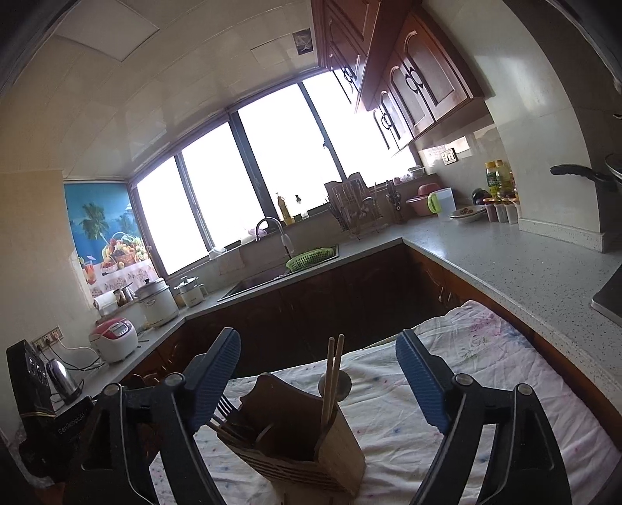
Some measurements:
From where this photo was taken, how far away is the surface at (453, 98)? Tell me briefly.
Maybe 540 millimeters.
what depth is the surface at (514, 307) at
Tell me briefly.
The surface at (514, 307) sits about 310 millimeters away.
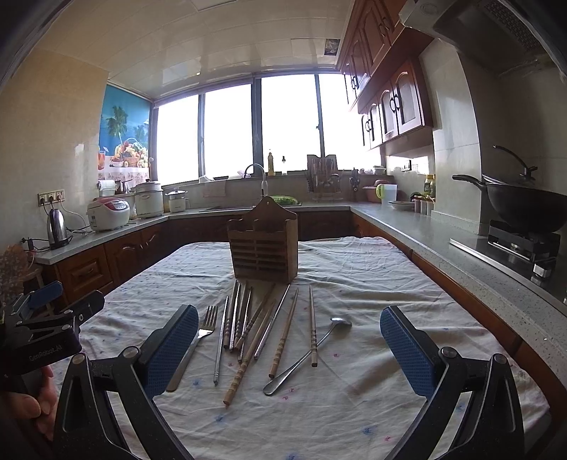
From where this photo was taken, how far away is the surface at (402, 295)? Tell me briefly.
Maybe 348 millimeters.
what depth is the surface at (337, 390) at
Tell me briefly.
The surface at (337, 390) sits about 184 millimeters away.
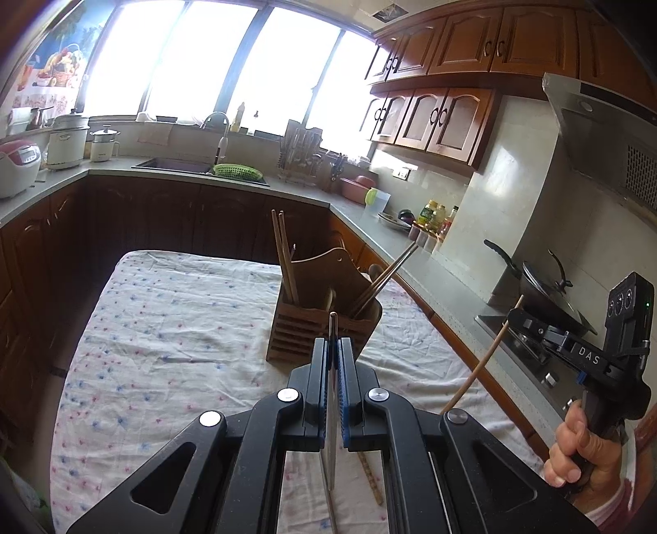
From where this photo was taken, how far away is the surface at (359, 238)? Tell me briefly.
Maybe 1227 millimeters.
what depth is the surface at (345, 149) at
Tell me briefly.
The surface at (345, 149) sits about 2175 millimeters away.
